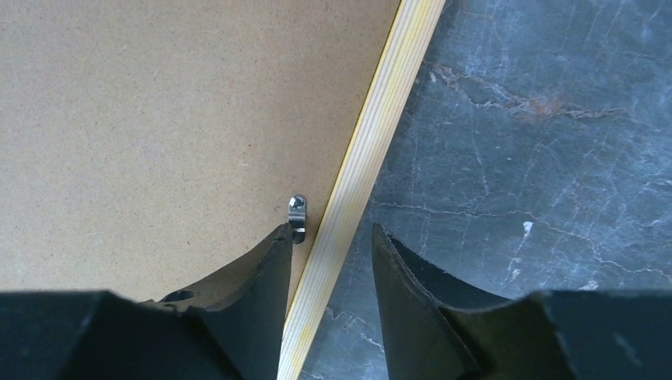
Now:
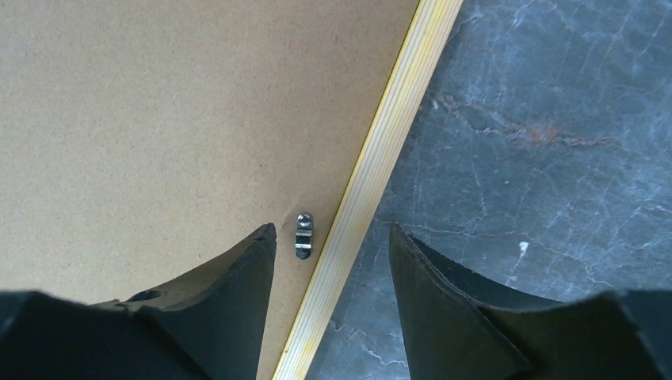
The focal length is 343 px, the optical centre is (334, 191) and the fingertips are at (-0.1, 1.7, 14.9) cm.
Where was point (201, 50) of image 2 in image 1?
[182, 21]
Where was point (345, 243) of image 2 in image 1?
[340, 226]
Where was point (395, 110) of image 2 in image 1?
[391, 82]
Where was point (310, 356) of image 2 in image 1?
[306, 346]
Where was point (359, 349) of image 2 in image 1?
[358, 337]
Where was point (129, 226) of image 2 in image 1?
[113, 214]
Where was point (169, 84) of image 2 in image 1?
[150, 59]
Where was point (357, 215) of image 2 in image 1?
[352, 197]
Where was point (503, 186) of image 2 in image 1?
[505, 163]
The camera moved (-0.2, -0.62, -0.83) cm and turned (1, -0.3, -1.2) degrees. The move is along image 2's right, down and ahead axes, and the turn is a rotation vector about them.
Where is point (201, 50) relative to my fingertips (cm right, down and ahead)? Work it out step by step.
In image 1: (182, 21)
Lens distortion: small
Corrected for the turn = (182, 21) rotated by (-1, 0.3, 1.2) degrees = (189, 26)
Shift in y = 26 − 50 = -24 px
Pixels from centre = 26 − 191 = -165 px
Depth = (focal length × move down − pixels from centre × move ahead) / shift = (343 × (-0.62) − (-165) × (-0.83)) / (-24) = (-212.66 − 136.95) / (-24) = -349.61 / (-24) = 14.6 cm
Right of the camera = (x − centre x) × depth / focal length = (201 − 334) × 14.6 / 343 = -5.7 cm
Down from the camera = (y − centre y) × depth / focal length = (50 − 191) × 14.6 / 343 = -6.0 cm
Offset = (right, down, depth) − fingertips = (-5.7, -6.0, 14.6) − (-0.1, 1.7, 14.9) = (-5.6, -7.7, -0.3) cm
Between the fingers? no
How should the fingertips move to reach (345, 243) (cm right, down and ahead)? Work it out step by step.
In image 1: (340, 226)
Lens distortion: small
Corrected for the turn = (340, 226) rotated by (-1, 0.3, 1.2) degrees = (341, 232)
Shift in y = 232 − 243 = -11 px
Pixels from centre = 232 − 191 = 41 px
Depth = (focal length × move down − pixels from centre × move ahead) / shift = (343 × (-0.62) − 41 × (-0.83)) / (-11) = (-212.66 − (-34.03)) / (-11) = -178.63 / (-11) = 16.2 cm
Right of the camera = (x − centre x) × depth / focal length = (345 − 334) × 16.2 / 343 = 0.5 cm
Down from the camera = (y − centre y) × depth / focal length = (243 − 191) × 16.2 / 343 = 2.5 cm
Offset = (right, down, depth) − fingertips = (0.5, 2.5, 16.2) − (-0.1, 1.7, 14.9) = (0.6, 0.8, 1.3) cm
Between the fingers? maybe
